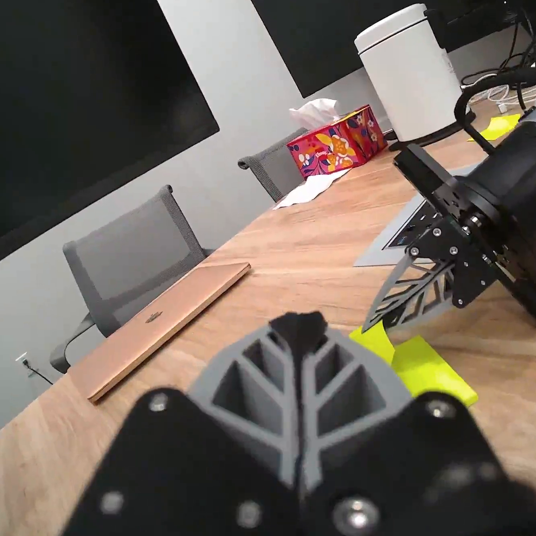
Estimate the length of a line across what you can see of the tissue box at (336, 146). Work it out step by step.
True span ≈ 25.1 cm
Edges: (296, 166), (379, 127)
Apparent span = √((379 - 296)² + (166 - 127)²) = 92 px
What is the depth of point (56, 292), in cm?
216.4
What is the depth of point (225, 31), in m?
2.541
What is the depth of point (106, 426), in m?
0.410
